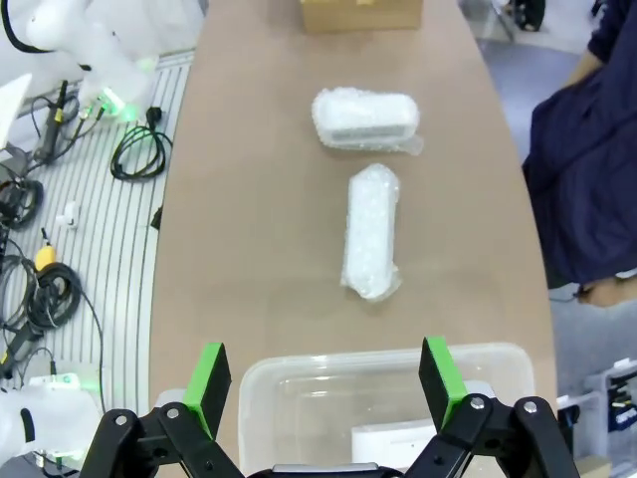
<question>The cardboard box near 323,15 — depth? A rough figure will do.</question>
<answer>62 cm</answer>
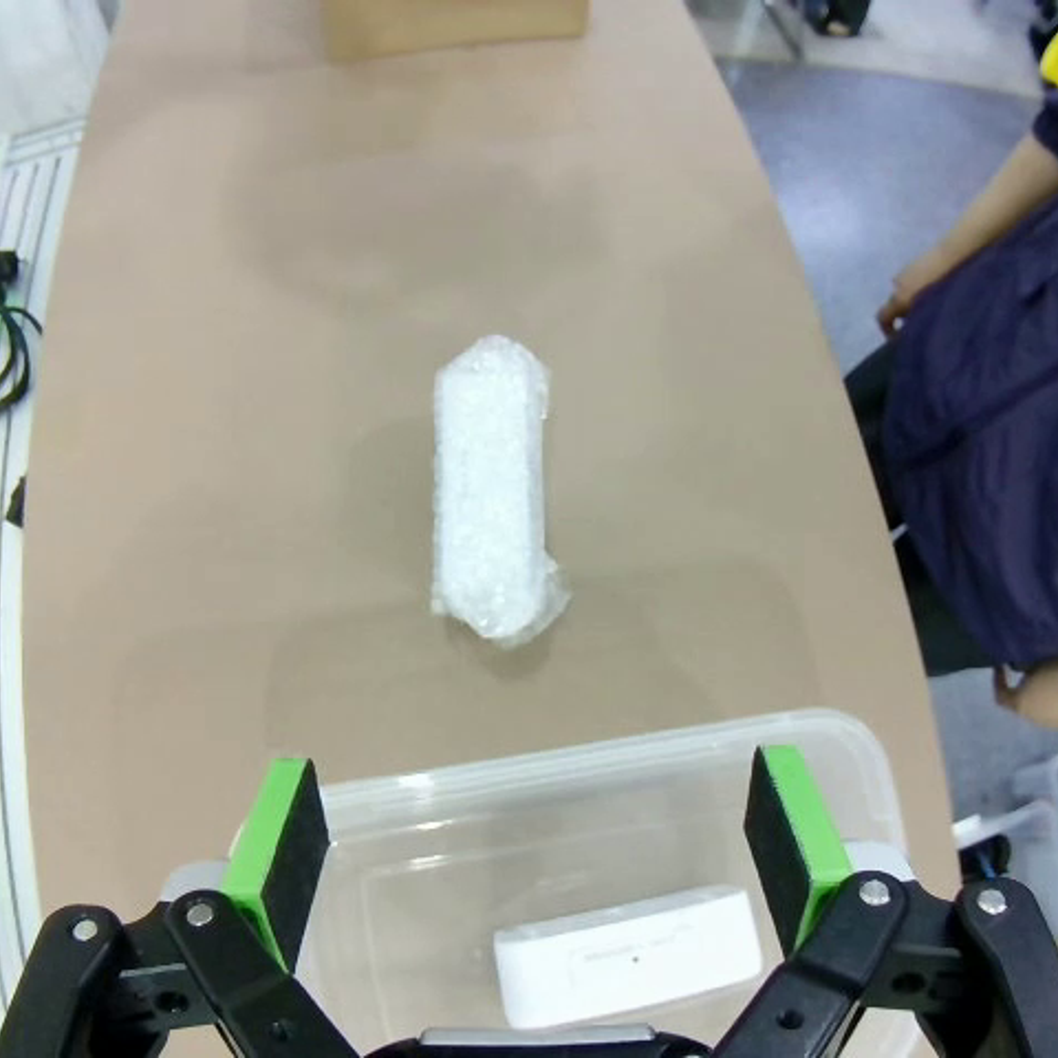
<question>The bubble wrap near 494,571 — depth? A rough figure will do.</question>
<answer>41 cm</answer>
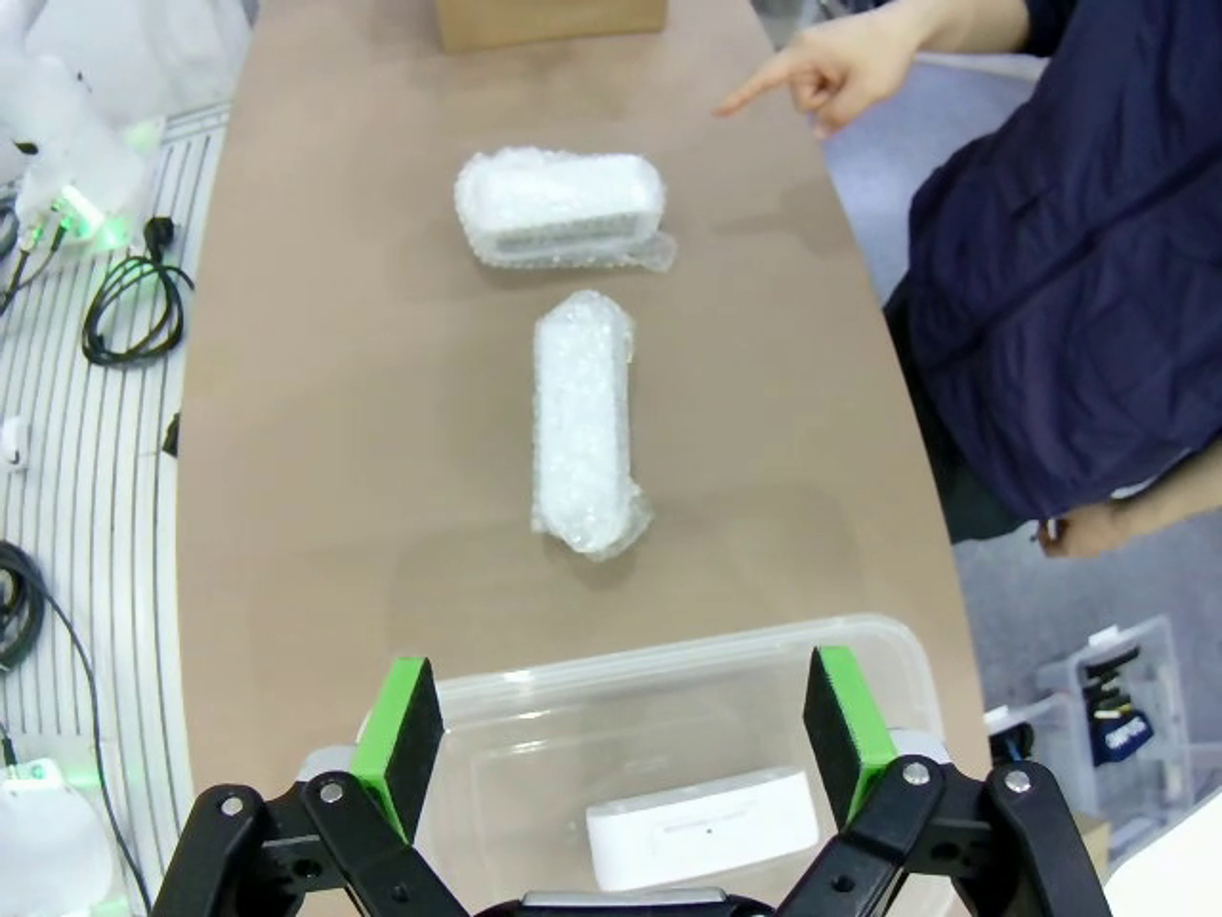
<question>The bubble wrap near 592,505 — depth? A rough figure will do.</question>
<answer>41 cm</answer>
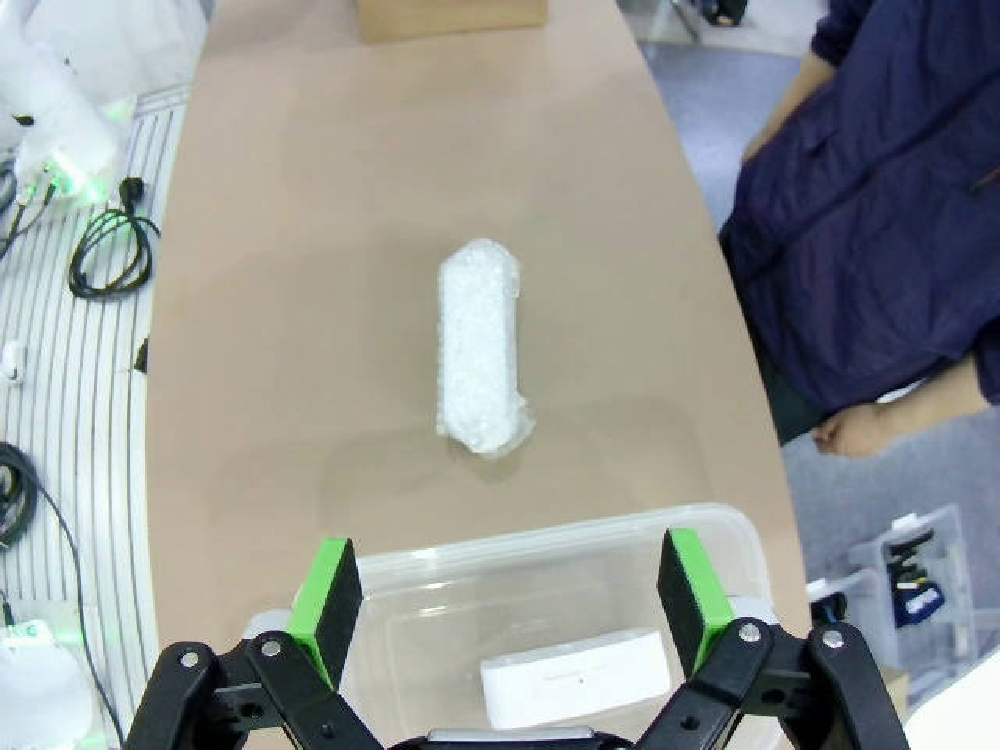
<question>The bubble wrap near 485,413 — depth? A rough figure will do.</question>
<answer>41 cm</answer>
